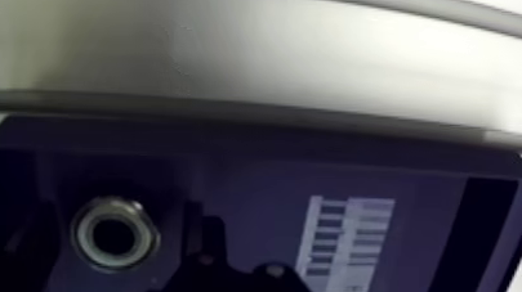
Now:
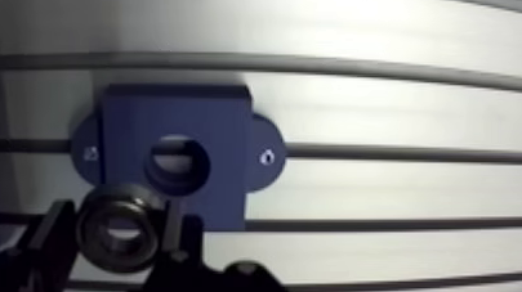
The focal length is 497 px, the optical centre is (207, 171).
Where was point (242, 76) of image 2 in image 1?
out of view
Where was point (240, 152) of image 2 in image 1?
out of view
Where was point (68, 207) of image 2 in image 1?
moved
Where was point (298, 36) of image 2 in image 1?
out of view
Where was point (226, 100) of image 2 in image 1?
out of view
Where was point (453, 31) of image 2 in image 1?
out of view
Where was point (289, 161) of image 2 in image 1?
out of view
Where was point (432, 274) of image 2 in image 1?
out of view
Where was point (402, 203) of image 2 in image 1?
out of view
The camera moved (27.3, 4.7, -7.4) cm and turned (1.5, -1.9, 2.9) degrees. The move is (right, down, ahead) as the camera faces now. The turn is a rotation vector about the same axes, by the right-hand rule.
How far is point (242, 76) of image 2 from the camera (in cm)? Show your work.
Match in image 1: out of view, so can't triangulate
Depth ≈ 26.1 cm
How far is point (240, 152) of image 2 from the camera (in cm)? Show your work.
Match in image 1: out of view, so can't triangulate
Depth ≈ 25.3 cm
